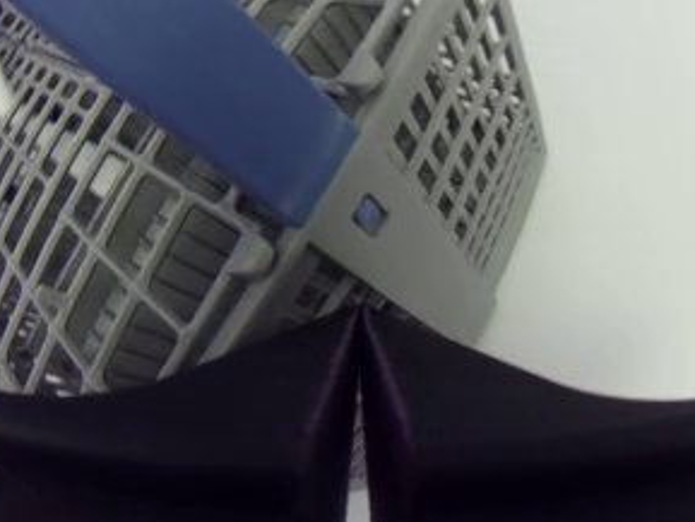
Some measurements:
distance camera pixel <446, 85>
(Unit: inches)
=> Roughly 4.5 in.
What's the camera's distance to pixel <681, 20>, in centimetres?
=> Somewhere near 18.0 cm.
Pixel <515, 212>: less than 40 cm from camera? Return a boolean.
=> true
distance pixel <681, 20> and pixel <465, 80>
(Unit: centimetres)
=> The distance is about 13.9 cm.
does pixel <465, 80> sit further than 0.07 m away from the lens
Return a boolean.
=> true
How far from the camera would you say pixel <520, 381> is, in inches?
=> 2.5 in.
